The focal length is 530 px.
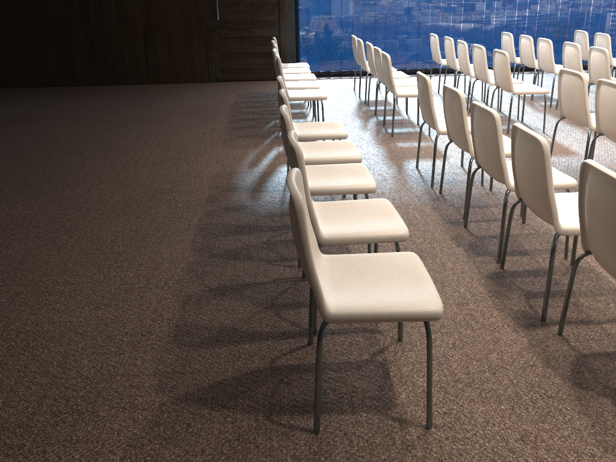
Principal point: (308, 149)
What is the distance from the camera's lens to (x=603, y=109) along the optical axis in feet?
12.7

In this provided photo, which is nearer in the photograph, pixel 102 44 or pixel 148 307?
pixel 148 307

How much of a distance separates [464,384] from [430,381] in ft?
1.18

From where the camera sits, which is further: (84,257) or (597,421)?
(84,257)

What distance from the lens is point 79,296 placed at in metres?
2.82

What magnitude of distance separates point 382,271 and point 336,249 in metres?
1.17

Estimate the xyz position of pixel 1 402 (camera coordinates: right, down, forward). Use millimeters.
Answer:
(-1213, 1002, 2086)

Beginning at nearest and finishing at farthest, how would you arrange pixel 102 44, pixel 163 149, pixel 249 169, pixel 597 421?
pixel 597 421 < pixel 249 169 < pixel 163 149 < pixel 102 44

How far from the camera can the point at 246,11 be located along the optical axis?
9.30 metres

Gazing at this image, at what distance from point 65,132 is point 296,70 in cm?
320

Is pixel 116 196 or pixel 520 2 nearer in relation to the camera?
pixel 116 196

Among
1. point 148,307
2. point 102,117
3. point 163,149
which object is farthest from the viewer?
point 102,117

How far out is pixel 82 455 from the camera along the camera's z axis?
184cm

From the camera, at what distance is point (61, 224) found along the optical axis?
12.2 feet

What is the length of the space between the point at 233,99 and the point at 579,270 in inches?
231

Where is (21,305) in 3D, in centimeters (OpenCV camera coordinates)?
(-149, 81, 274)

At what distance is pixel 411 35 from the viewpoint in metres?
9.80

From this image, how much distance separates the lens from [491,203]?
3.96 meters

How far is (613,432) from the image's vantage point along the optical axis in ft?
6.22

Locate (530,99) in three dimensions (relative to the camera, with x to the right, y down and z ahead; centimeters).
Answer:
(322, -72, 763)

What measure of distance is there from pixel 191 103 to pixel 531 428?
6.62 m

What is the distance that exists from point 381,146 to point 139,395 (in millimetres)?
3770

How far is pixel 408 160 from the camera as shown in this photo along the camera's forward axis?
497cm
